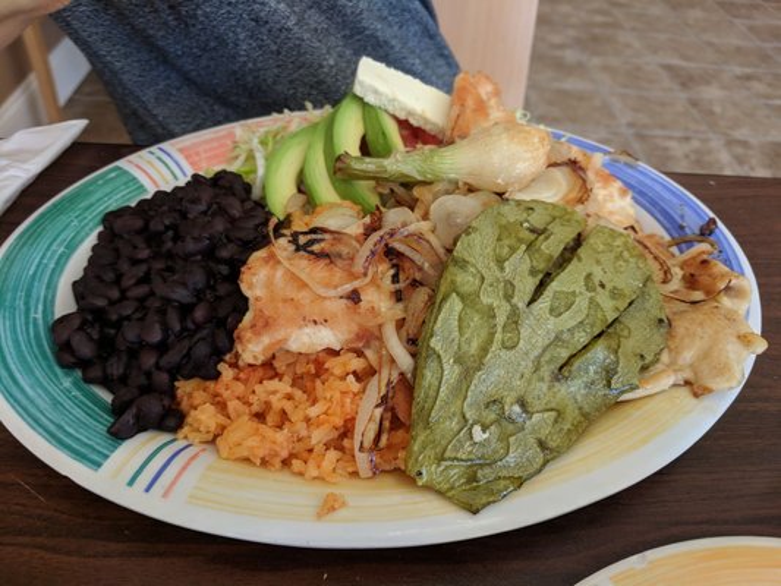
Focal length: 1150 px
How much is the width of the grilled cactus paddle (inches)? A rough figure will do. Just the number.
3
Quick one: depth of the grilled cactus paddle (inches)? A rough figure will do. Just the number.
17
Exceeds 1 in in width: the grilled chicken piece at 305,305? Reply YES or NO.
YES
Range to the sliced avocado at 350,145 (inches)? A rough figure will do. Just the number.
22
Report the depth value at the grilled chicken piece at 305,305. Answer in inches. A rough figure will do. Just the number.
18
